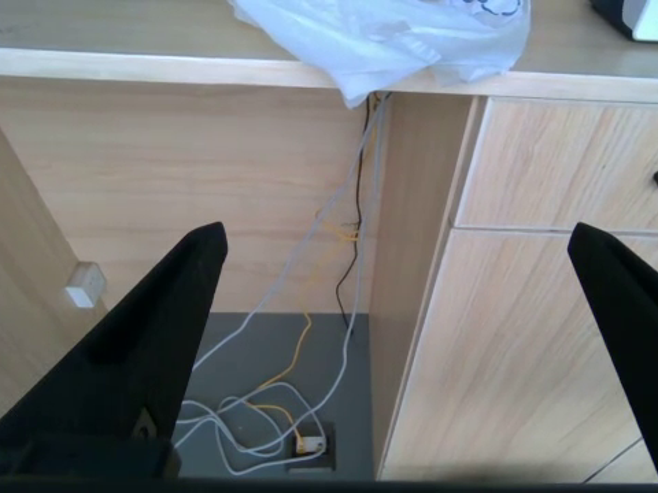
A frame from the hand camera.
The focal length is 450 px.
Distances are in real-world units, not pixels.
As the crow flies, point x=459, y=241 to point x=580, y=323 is 217 mm.
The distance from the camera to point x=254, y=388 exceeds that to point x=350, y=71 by 905 mm.
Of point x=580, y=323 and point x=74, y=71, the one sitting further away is point x=580, y=323.
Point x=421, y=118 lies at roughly 507 mm from the camera.
